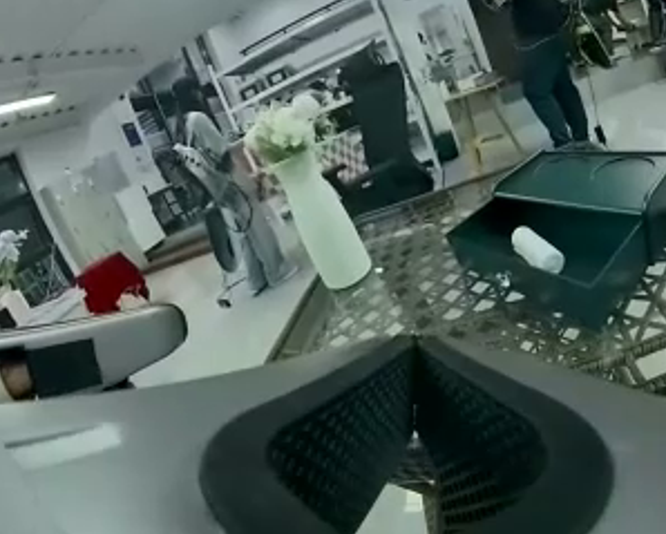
Report the depth value at the spot at <269, 251>. (in meters) Return JSON. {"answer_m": 2.53}
What distance separates the spot at <124, 148> from the box @ <593, 220> in meters? Return JSON. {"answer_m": 7.13}
closer one? the box @ <593, 220> / the spot at <662, 103>
Return JSON. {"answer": "box @ <593, 220>"}
I'm wondering how far the spot at <226, 307> is from the spot at <662, 103>. (in meters) Return JSON. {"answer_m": 4.10}
How far does the spot at <226, 307> lie from the point of view of this shot in meters? Return JSON. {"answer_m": 2.78}
